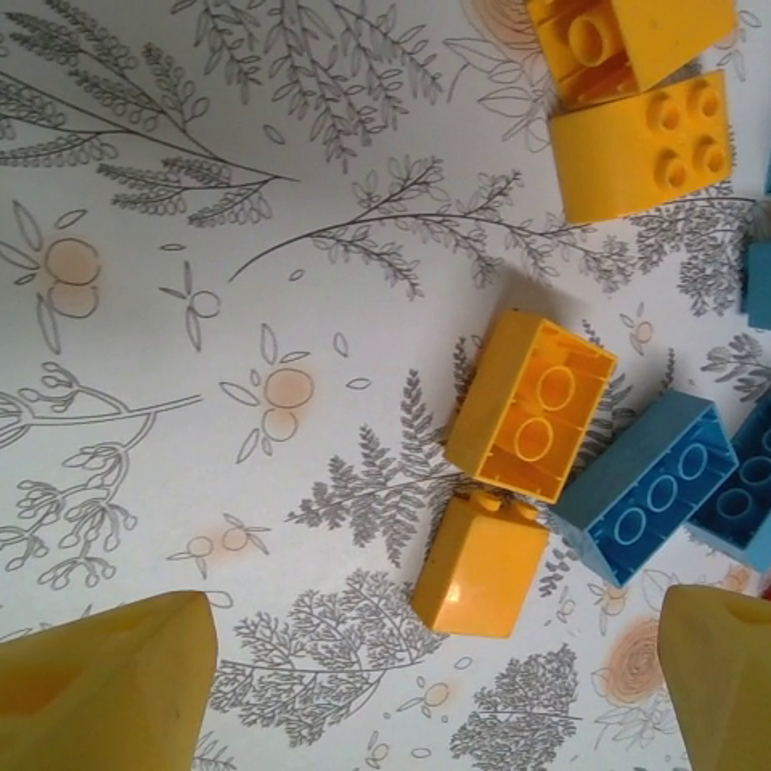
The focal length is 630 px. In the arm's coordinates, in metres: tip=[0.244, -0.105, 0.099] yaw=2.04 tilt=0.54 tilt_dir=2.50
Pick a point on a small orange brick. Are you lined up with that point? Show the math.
Small orange brick: pixel (482, 566)
Going straight down, the gripper lands at: (283, 453)
Error right in the image ≈ 0.054 m
Error up in the image ≈ -0.041 m
Image right, in the arm's axes = (cos(yaw), sin(yaw)) = (cos(2.04), sin(2.04)) = (-0.452, 0.892)
Image up, in the arm's axes = (-sin(yaw), cos(yaw)) = (-0.892, -0.452)
Move = error right × image right + error up × image up = 0.054 × (-0.452, 0.892) + (-0.041) × (-0.892, -0.452) = (0.012, 0.067) m
Goal = tip + move = (0.244, -0.105) + (0.012, 0.067) = (0.256, -0.038) m
Distance to move = √(0.012² + 0.067²) = 0.068 m
Lined up (within 0.02 m)? 0.068 ≥ 0.02, so no
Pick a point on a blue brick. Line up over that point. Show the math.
Blue brick: pixel (648, 485)
Going straight down, the gripper lands at: (283, 453)
Error right in the image ≈ 0.114 m
Error up in the image ≈ -0.025 m
Image right, in the arm's axes = (cos(yaw), sin(yaw)) = (cos(2.04), sin(2.04)) = (-0.452, 0.892)
Image up, in the arm's axes = (-sin(yaw), cos(yaw)) = (-0.892, -0.452)
Move = error right × image right + error up × image up = 0.114 × (-0.452, 0.892) + (-0.025) × (-0.892, -0.452) = (-0.029, 0.113) m
Goal = tip + move = (0.244, -0.105) + (-0.029, 0.113) = (0.215, 0.008) m
Distance to move = √((-0.029)² + 0.113²) = 0.117 m
Lined up to begin with (within 0.02 m)? 0.117 ≥ 0.02, so no
